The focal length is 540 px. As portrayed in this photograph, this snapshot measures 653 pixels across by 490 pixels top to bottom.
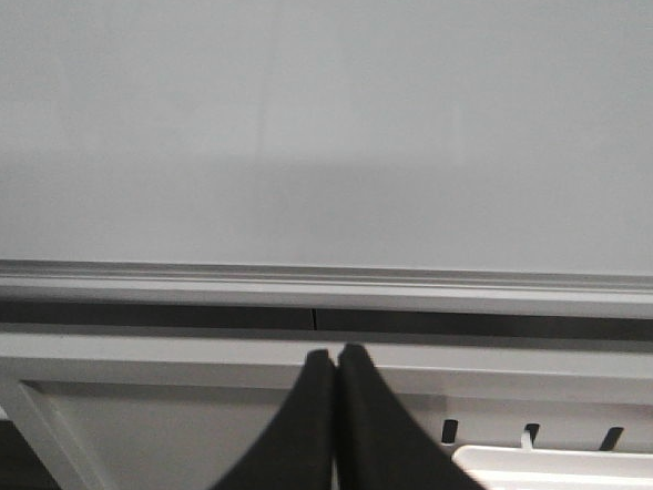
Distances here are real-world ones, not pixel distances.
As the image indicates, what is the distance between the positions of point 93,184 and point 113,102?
0.114ft

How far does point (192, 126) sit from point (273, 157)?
1.12 inches

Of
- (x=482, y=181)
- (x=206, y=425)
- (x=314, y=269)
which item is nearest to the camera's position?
(x=482, y=181)

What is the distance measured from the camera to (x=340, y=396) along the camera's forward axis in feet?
0.304

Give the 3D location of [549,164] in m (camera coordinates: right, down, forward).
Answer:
(0.077, -0.028, 0.185)

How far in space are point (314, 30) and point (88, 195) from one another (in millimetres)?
103

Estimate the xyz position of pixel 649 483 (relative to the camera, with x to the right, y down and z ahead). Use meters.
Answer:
(0.164, 0.121, 0.275)

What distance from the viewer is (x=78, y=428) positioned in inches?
12.03

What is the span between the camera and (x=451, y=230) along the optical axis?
0.203 meters

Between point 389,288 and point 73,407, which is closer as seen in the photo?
point 389,288

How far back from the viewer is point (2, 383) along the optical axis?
0.909 ft

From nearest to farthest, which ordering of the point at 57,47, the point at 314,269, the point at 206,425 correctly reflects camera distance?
the point at 57,47
the point at 314,269
the point at 206,425

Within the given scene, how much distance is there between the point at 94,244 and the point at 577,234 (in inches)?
7.27

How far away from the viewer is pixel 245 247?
0.214 meters

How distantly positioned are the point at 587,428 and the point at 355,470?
9.95 inches

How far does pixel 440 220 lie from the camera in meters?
0.201

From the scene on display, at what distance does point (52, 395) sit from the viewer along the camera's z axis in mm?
287

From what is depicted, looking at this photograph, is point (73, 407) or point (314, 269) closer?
point (314, 269)

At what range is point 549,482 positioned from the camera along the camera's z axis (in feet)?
0.899

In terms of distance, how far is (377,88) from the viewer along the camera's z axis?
0.171 metres

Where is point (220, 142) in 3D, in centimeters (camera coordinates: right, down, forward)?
(-3.6, -3.5, 18.5)

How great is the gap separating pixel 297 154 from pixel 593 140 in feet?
0.326

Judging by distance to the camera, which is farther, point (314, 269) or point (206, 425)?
point (206, 425)
